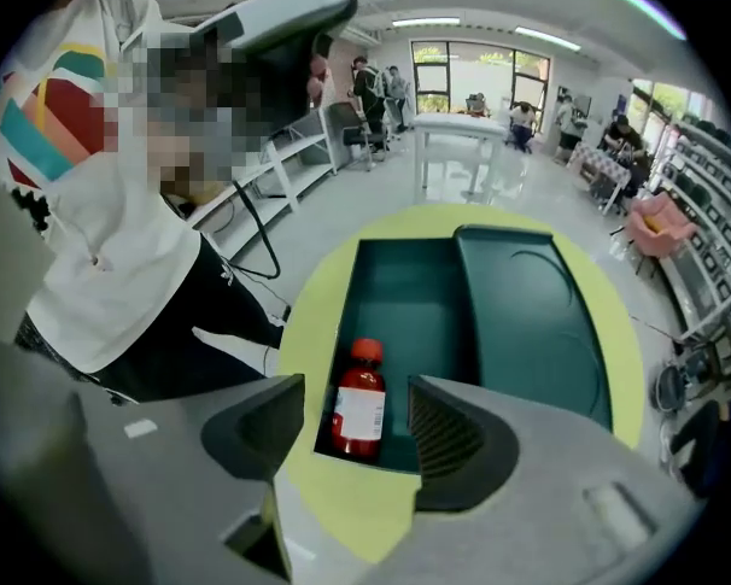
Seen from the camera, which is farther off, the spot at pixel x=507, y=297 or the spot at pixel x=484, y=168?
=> spot at pixel x=484, y=168
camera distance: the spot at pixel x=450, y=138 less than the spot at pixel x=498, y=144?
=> Nope
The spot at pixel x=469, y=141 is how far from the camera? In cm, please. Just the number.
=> 81.6
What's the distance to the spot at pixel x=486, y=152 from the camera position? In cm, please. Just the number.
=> 82.2
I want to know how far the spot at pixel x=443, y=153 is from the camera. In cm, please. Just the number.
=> 94.5
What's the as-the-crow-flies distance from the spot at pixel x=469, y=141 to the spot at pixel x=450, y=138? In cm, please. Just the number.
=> 11.9
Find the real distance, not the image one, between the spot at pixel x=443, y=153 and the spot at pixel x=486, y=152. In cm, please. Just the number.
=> 27.3
